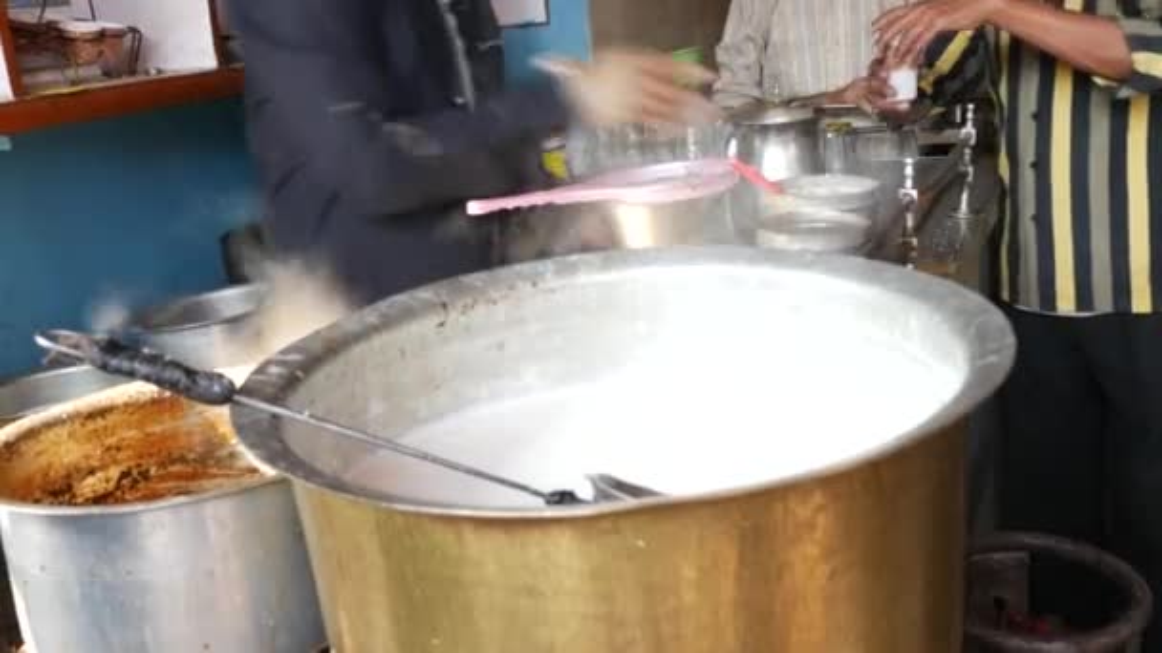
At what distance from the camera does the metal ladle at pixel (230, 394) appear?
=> Depth: 108.0 cm.
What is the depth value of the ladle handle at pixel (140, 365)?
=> Around 108.4 cm.
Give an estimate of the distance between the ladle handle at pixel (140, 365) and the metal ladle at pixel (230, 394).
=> Best guess: 5.9 cm.
